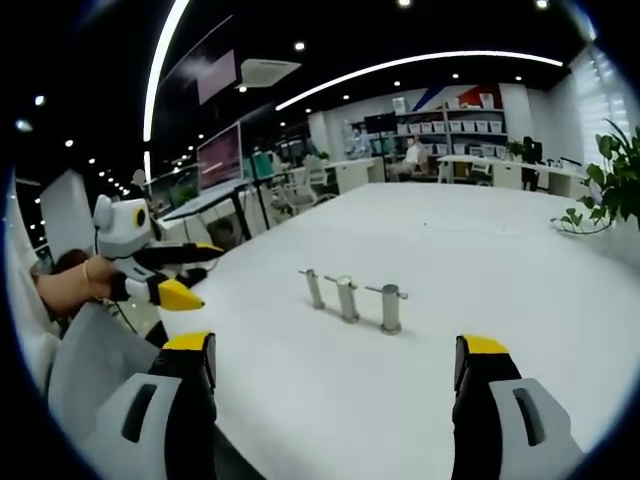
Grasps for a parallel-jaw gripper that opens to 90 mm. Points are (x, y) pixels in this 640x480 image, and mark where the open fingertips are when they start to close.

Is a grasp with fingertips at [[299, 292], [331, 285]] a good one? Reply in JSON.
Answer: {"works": true}

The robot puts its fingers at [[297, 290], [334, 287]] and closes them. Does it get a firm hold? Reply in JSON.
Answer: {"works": true}

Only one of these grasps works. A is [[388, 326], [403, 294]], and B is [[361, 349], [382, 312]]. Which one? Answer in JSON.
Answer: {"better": "A", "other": "finger_hits_object"}

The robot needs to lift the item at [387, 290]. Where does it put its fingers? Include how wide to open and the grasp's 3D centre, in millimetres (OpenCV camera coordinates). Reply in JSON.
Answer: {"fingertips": [[369, 316], [416, 299]], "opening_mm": 63, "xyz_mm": [75, 74, 233]}

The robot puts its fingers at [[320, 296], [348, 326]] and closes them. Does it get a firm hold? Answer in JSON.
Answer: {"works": false, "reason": "slips"}

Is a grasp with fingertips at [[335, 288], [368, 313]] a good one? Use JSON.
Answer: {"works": true}

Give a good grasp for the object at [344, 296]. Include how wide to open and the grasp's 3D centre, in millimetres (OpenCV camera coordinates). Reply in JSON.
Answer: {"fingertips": [[322, 308], [373, 292]], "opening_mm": 68, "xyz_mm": [24, 72, 263]}

